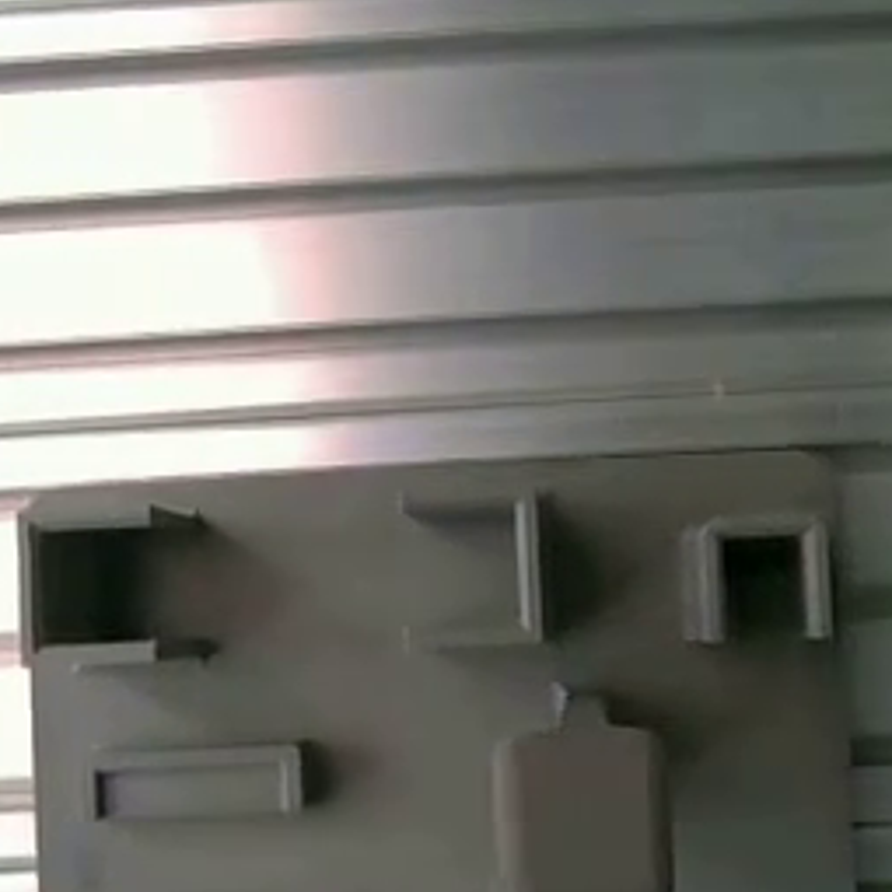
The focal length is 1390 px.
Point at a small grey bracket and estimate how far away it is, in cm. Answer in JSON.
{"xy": [757, 568], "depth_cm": 35.7}
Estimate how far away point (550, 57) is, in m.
0.384
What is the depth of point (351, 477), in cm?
37.5
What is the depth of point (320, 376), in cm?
38.2
